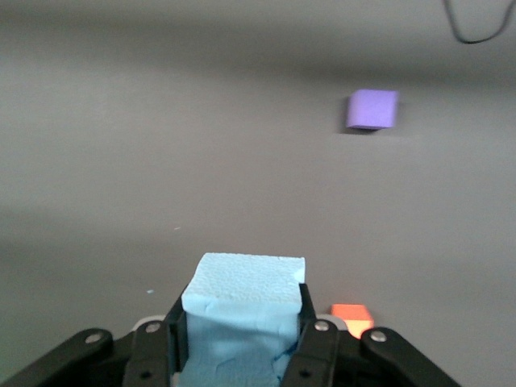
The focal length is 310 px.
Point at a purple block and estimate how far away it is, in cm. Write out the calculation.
Pixel: (372, 110)
Edges: (370, 129), (374, 91)
Apparent size = √((374 − 370)² + (129 − 91)²) = 38 px
Real size ≈ 6.4 cm
Distance from the camera = focal length × real size / apparent size = 310 × 6.4 / 38 = 52.2 cm
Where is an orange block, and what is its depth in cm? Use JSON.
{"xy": [357, 318], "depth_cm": 58.5}
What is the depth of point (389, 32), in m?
0.56
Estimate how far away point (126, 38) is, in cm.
58.1
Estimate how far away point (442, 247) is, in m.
0.61
